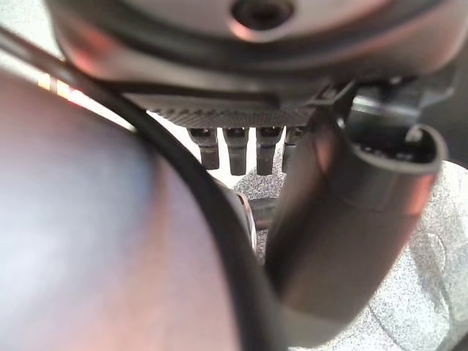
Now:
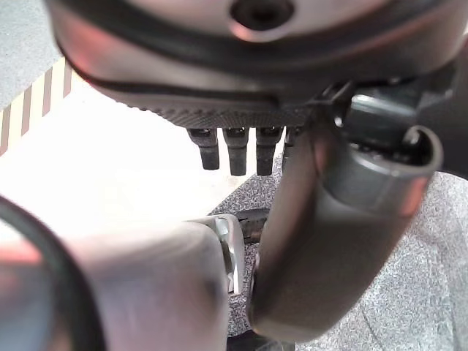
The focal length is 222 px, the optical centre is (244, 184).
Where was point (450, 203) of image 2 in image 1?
[447, 189]
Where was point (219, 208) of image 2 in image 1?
hidden
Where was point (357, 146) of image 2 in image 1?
on the gripper
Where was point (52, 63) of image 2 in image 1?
hidden
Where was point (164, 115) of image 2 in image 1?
on the gripper
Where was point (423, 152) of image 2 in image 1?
on the gripper
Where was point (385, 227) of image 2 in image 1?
on the gripper
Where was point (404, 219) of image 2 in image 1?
on the gripper
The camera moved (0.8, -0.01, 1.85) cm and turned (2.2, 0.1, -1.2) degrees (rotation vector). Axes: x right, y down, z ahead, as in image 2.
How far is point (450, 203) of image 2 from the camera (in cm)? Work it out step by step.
In image 1: (447, 189)
Lens distortion: small
With the camera's turn undone = (447, 189) rotated by (-2.2, -0.1, 1.2) degrees = (446, 202)
Parallax in x = 446 - 450 = -4 px, too small to triangulate
Estimated depth ≈ 52.2 cm
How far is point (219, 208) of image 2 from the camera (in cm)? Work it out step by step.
In image 1: hidden, so can't triangulate
Estimated depth ≈ 51.4 cm
